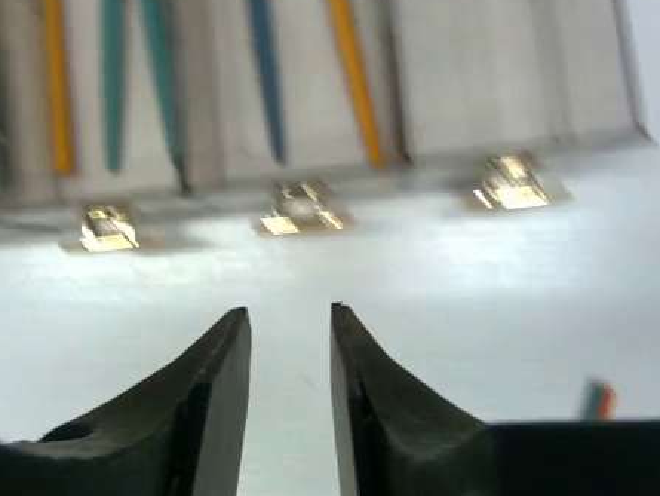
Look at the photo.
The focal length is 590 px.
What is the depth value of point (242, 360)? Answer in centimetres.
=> 13.2 centimetres
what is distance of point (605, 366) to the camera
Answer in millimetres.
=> 249 millimetres
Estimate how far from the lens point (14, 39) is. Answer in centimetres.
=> 26.8 centimetres
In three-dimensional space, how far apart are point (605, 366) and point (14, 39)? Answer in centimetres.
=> 30.4 centimetres
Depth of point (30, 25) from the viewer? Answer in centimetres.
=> 26.8 centimetres
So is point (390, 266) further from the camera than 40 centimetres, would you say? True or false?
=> False
